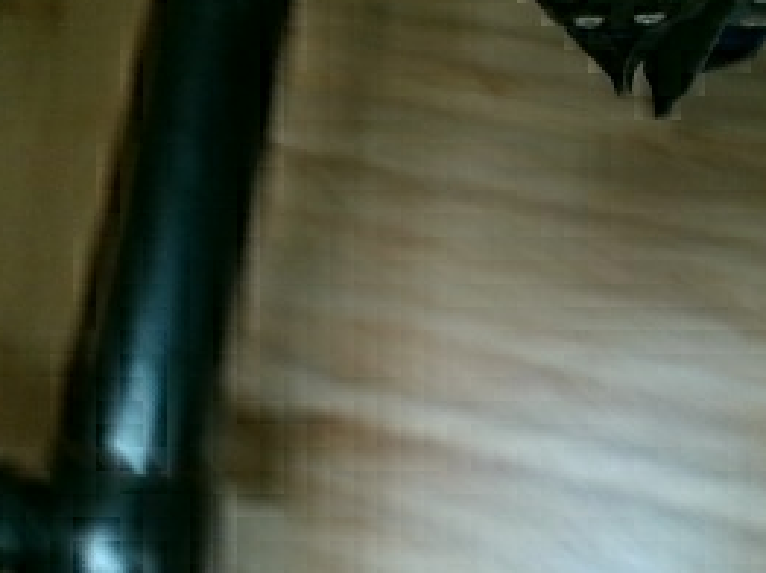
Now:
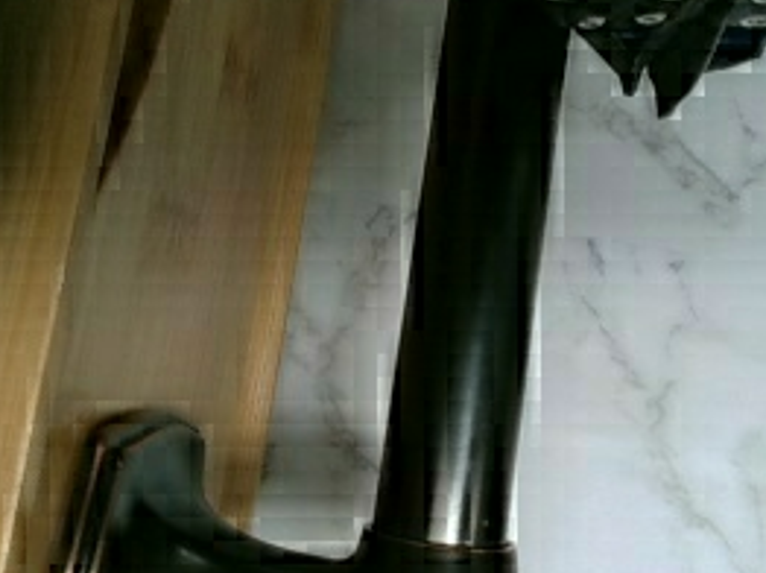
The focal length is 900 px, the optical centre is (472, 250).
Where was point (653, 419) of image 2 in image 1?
out of view
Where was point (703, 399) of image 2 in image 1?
out of view
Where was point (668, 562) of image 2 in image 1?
out of view
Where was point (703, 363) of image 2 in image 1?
out of view
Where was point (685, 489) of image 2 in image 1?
out of view
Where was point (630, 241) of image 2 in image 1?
out of view
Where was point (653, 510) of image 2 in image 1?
out of view
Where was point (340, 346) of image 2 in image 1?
out of view
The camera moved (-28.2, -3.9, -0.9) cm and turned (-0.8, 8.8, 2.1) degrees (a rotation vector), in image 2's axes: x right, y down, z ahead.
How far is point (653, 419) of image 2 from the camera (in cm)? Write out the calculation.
Match in image 1: out of view, so can't triangulate
Estimated depth ≈ 22.3 cm
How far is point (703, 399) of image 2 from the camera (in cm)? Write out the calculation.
Match in image 1: out of view, so can't triangulate
Estimated depth ≈ 22.4 cm
